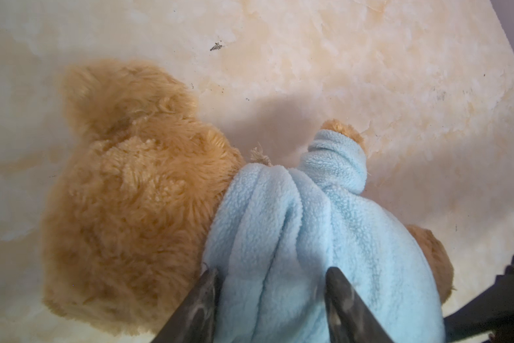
[request] Would lifting the teddy bear straight up in the picture leave it on the left side of the image?
[1] no
[2] yes
[reply] 2
[request] If the arm slides the light blue hoodie to the left in the image, does that move it away from or toward the teddy bear?
[1] toward
[2] away from
[reply] 1
